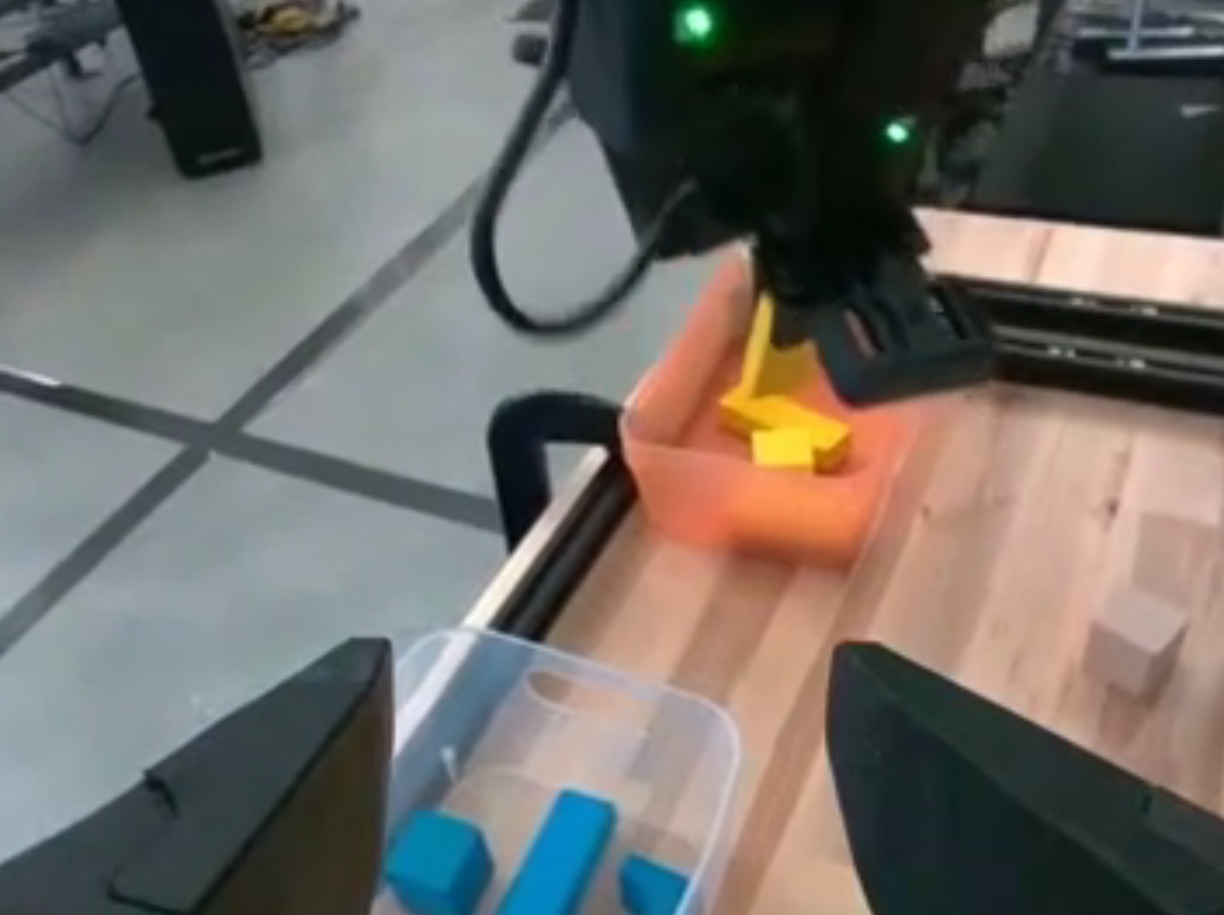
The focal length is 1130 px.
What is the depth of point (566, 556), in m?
0.58
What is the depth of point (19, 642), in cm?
200.9
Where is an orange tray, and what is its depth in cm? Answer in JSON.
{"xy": [792, 514], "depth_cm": 55.3}
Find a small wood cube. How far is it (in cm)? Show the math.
Location: (1139, 625)
Endpoints: (1118, 689), (1150, 593)
Apparent size = √((1150 - 1118)² + (689 - 593)²) = 101 px
Actual size ≈ 4.3 cm
Distance = focal length · actual size / apparent size = 1130 · 4.3 / 101 = 48.1 cm
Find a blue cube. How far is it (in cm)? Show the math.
Location: (438, 854)
Endpoints: (415, 913), (462, 820)
Apparent size = √((462 - 415)² + (913 - 820)²) = 104 px
Actual size ≈ 4.0 cm
Distance = focal length · actual size / apparent size = 1130 · 4.0 / 104 = 43.5 cm
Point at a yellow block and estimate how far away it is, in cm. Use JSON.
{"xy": [778, 445], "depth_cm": 58.6}
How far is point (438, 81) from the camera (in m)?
3.79
